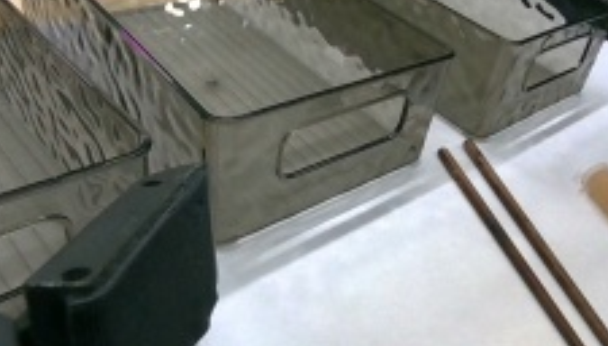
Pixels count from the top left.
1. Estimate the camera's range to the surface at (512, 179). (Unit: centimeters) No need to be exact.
Around 36 centimeters.
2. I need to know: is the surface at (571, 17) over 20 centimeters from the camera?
Yes.
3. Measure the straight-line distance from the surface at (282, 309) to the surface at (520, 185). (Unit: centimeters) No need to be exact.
Around 18 centimeters.
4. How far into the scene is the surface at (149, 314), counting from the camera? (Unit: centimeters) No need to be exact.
Around 8 centimeters.
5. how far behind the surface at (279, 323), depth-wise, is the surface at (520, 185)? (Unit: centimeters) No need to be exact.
Around 9 centimeters.
